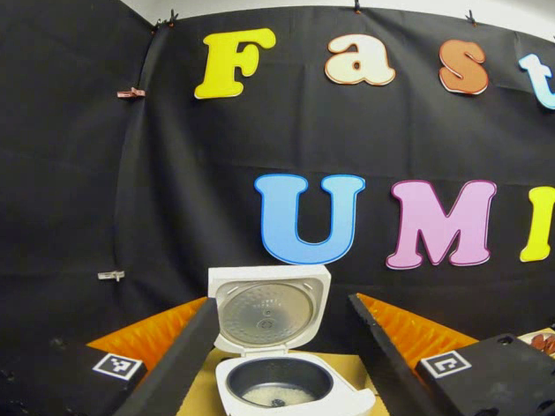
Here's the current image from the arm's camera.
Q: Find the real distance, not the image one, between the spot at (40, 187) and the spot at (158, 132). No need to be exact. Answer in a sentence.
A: I get 19 inches.
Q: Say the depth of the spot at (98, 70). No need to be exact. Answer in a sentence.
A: Its depth is about 28 inches.
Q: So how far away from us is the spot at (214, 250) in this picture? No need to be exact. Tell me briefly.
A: Roughly 34 inches from the viewpoint.
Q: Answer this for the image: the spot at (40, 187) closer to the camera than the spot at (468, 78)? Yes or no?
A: yes
